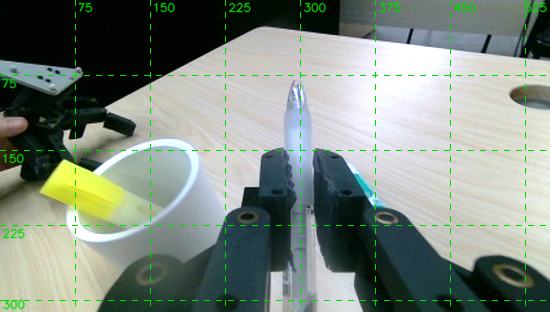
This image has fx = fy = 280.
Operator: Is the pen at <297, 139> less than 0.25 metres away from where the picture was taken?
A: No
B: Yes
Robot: B
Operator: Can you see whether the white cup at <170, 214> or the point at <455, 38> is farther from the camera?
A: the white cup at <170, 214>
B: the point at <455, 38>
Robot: B
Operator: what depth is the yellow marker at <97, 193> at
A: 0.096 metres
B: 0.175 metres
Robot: B
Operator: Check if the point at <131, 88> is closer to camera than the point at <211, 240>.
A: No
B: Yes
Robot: A
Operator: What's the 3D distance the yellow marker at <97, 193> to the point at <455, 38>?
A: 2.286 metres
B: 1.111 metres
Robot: A
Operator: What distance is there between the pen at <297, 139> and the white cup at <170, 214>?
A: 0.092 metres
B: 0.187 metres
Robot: A
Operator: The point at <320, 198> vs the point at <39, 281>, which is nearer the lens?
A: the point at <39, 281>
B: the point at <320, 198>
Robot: B
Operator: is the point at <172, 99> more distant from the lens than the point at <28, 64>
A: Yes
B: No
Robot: A
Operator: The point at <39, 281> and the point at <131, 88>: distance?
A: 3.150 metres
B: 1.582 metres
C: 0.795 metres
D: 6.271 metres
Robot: C
